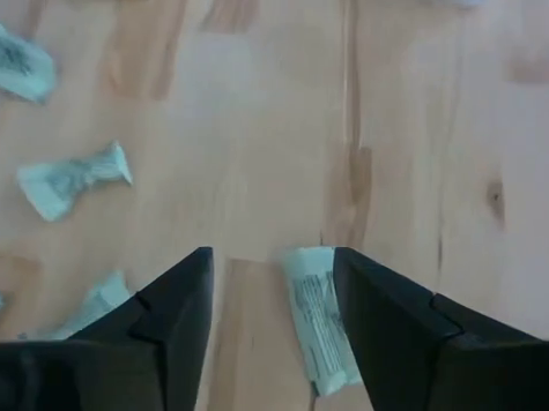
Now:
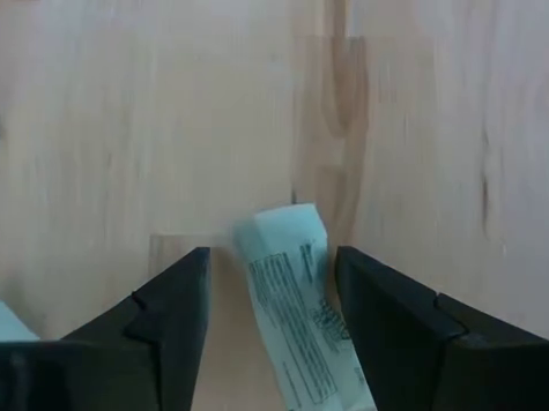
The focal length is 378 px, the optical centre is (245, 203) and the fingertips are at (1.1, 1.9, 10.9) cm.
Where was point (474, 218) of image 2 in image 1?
[433, 266]
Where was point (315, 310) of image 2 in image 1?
[334, 313]
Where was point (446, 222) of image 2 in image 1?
[416, 266]
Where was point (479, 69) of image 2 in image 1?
[439, 174]
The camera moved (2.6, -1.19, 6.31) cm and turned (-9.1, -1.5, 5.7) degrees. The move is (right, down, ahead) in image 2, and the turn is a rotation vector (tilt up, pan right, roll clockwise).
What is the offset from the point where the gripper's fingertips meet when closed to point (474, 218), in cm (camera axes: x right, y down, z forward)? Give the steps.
Same point in image 1: (433, 266)
Lens distortion: small
Corrected for the turn = (433, 266) rotated by (9.1, 1.5, -5.7) degrees = (446, 186)
Parallax in y = 186 - 218 = -32 px
Pixels from centre = 186 - 203 = -17 px
Depth = (focal length * move down - pixels from centre * move ahead) / parallax = (378 * (-1.19) - (-17) * 6.31) / (-32) = (-449.82 - (-107.27)) / (-32) = -342.55 / (-32) = 10.7 cm
Right of the camera = (x - centre x) * depth / focal length = (474 - 245) * 10.7 / 378 = 6.5 cm
Down from the camera = (y - centre y) * depth / focal length = (218 - 203) * 10.7 / 378 = 0.4 cm
From the fingertips = (right, down, depth) - fingertips = (6.5, 0.4, 10.7) - (1.1, 1.9, 10.9) = (5.4, -1.5, -0.2) cm
Between the fingers? no
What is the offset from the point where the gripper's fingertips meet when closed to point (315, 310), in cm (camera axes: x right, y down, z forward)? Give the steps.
Same point in image 1: (334, 313)
Lens distortion: small
Corrected for the turn = (334, 313) rotated by (9.1, 1.5, -5.7) degrees = (349, 241)
Parallax in y = 241 - 310 = -69 px
Pixels from centre = 241 - 203 = 38 px
Depth = (focal length * move down - pixels from centre * move ahead) / parallax = (378 * (-1.19) - 38 * 6.31) / (-69) = (-449.82 - 239.78) / (-69) = -689.6 / (-69) = 10.0 cm
Right of the camera = (x - centre x) * depth / focal length = (315 - 245) * 10.0 / 378 = 1.9 cm
Down from the camera = (y - centre y) * depth / focal length = (310 - 203) * 10.0 / 378 = 2.8 cm
From the fingertips = (right, down, depth) - fingertips = (1.9, 2.8, 10.0) - (1.1, 1.9, 10.9) = (0.8, 0.9, -0.9) cm
Between the fingers? yes
